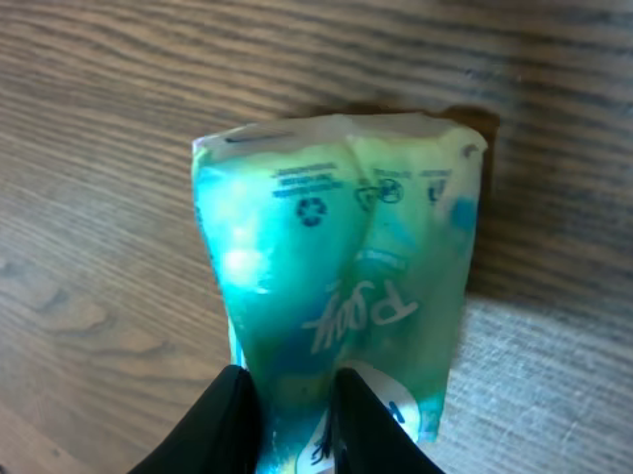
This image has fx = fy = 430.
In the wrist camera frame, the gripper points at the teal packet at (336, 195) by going up.
